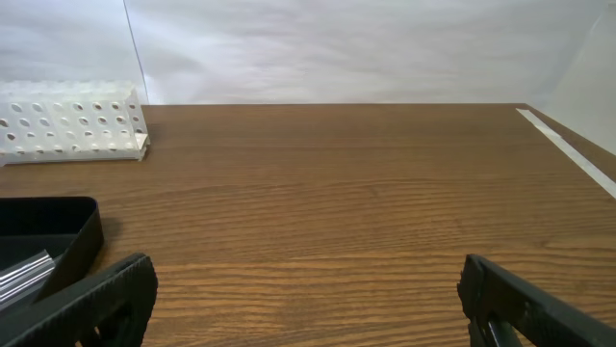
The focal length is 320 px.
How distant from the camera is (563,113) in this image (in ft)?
2.144

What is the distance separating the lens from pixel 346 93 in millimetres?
616

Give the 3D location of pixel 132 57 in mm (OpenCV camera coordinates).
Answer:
(-301, -204, 534)

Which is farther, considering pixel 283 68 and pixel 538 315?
pixel 283 68

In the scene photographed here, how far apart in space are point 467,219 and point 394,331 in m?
0.178

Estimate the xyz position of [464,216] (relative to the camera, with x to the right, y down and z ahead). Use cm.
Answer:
(18.3, 4.7, 36.8)

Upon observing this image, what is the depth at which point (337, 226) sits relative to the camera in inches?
13.53

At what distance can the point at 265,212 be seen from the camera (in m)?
0.358

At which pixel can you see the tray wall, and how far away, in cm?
(58, 231), 31.0 cm

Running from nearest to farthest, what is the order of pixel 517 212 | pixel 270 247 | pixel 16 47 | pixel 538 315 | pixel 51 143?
pixel 538 315
pixel 270 247
pixel 517 212
pixel 51 143
pixel 16 47

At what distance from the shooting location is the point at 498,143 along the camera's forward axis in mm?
520

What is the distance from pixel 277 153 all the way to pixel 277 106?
17.3cm

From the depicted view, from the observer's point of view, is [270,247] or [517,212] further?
[517,212]

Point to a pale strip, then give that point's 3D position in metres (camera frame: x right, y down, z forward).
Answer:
(565,146), at (0.431, -0.050, 0.521)

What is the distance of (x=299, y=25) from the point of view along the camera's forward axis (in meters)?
0.534

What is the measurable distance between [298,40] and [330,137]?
185 mm

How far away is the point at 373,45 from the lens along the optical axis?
567 millimetres

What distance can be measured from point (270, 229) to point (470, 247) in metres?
0.211

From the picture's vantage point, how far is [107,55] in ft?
1.730
